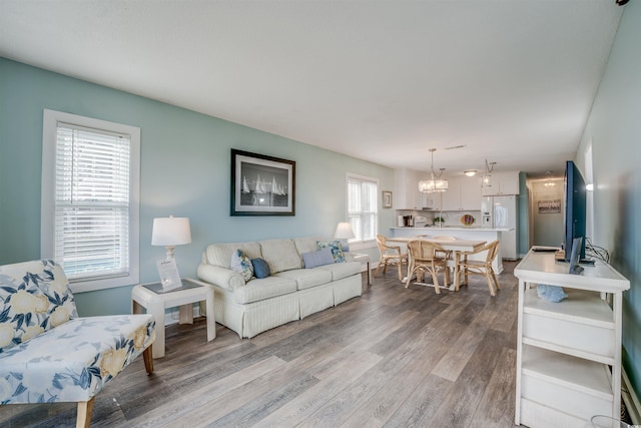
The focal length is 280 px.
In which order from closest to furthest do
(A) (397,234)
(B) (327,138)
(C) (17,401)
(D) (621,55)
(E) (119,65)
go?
1. (C) (17,401)
2. (D) (621,55)
3. (E) (119,65)
4. (B) (327,138)
5. (A) (397,234)

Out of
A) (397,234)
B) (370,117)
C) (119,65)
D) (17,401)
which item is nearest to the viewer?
(17,401)

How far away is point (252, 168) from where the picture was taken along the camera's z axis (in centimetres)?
405

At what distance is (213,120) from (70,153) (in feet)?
5.09

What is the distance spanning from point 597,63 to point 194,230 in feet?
13.9

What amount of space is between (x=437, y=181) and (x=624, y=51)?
12.5 ft

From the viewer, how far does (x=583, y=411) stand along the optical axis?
57.5 inches

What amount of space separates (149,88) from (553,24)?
134 inches

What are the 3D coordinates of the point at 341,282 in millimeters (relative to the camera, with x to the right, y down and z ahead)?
(287, 953, 3969)

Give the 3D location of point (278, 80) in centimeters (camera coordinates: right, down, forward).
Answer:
(-39, -126, 268)

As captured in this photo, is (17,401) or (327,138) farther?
(327,138)

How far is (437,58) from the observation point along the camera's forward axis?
2270mm

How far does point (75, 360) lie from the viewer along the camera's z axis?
151cm

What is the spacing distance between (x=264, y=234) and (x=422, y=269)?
110 inches

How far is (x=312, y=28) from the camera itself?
192cm

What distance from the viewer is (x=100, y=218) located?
278 cm

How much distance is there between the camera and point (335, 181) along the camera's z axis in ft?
18.2

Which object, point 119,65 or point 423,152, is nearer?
point 119,65

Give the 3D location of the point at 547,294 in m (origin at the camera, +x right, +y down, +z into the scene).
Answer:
(1.41, 0.50, 1.76)

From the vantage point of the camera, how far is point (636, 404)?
1.56 m

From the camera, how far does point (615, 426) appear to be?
103 centimetres

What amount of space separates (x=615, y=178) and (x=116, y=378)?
4.06 meters
